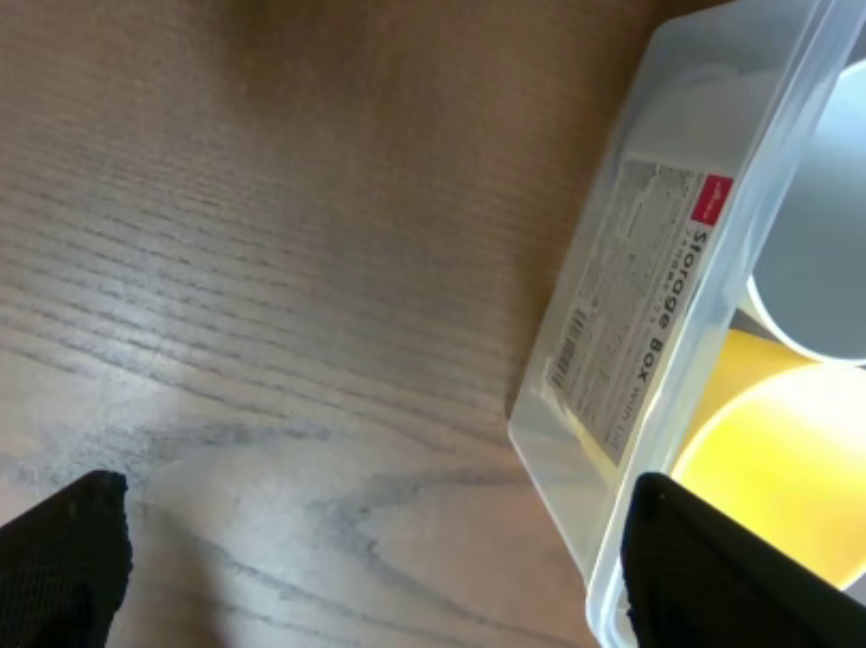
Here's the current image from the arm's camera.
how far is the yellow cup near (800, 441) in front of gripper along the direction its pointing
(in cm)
Around 9.0 cm.
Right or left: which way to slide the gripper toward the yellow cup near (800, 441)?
Right.
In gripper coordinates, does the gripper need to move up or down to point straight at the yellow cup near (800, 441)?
Down.
